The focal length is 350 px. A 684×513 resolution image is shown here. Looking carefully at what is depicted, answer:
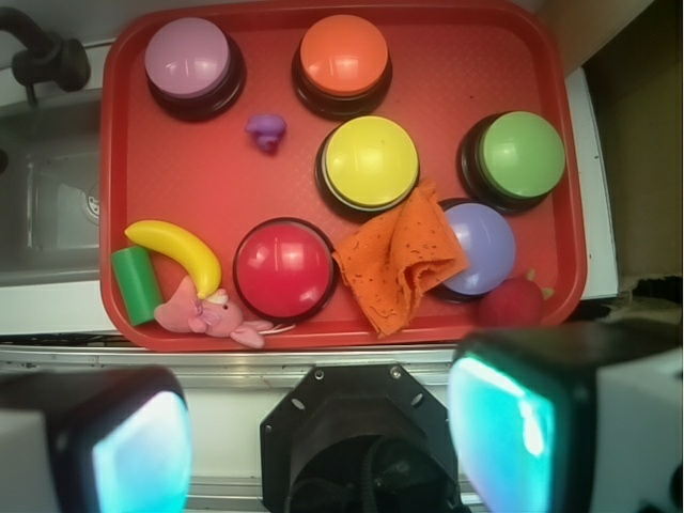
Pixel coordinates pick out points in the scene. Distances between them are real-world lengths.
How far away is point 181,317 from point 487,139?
279 mm

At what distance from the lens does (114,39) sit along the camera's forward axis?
0.312m

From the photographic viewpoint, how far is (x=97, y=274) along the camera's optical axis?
301 millimetres

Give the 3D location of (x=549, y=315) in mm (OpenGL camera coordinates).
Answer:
(188, -45, -286)

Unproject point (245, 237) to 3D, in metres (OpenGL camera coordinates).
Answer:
(-0.062, 0.019, -0.277)

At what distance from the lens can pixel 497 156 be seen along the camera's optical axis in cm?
27.6

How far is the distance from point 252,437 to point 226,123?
0.267m

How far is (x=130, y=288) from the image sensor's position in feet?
0.896

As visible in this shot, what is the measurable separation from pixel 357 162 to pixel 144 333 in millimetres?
217

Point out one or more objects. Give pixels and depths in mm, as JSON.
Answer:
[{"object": "red button", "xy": [284, 269], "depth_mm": 265}, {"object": "yellow button", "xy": [370, 164], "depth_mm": 269}, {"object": "red tray", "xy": [203, 181], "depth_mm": 301}, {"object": "lavender button", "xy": [480, 245], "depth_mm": 268}, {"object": "crumpled orange cloth", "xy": [401, 261], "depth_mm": 249}, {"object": "green button", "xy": [519, 157], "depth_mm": 275}]

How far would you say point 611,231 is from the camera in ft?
0.995

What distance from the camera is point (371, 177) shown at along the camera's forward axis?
0.269 m

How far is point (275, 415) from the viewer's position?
272mm

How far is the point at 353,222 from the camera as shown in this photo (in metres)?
0.296

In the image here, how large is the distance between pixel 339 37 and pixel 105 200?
231 millimetres
